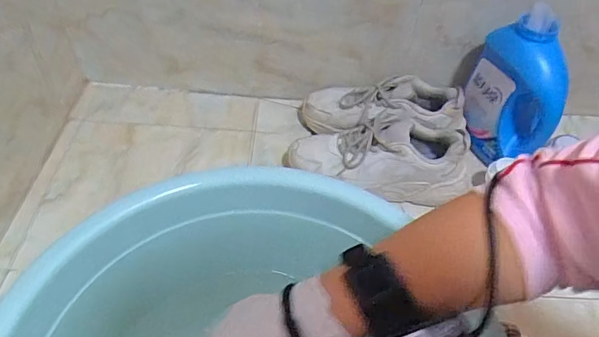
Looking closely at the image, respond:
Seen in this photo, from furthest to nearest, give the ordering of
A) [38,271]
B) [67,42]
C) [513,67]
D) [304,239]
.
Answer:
1. [67,42]
2. [513,67]
3. [304,239]
4. [38,271]

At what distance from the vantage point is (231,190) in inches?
20.30

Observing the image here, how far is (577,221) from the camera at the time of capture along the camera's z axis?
28.6 centimetres

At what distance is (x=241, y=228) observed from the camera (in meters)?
0.55

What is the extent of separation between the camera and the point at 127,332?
1.688 feet

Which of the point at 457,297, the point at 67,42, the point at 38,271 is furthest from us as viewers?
the point at 67,42

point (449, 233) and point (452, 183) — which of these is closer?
point (449, 233)

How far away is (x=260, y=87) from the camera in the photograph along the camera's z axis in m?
0.86

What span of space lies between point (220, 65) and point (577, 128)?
27.65 inches

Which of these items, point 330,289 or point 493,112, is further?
point 493,112

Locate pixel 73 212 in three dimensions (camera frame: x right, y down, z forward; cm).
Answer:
(-32.9, 6.5, 67.5)

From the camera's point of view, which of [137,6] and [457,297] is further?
[137,6]

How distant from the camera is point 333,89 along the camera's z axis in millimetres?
829

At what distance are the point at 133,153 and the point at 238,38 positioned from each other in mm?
261

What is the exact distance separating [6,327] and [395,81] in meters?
0.63

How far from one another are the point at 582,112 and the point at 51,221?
948 mm

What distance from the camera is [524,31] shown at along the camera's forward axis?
0.67 meters

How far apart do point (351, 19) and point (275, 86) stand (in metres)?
0.19

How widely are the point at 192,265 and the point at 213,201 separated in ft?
0.29

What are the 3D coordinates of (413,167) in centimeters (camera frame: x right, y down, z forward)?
(16.7, -0.2, 68.2)

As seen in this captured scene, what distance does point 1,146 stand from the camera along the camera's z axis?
2.064ft

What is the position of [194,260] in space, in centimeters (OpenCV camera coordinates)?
(-12.4, 10.8, 54.6)

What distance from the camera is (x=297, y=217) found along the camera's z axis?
543mm
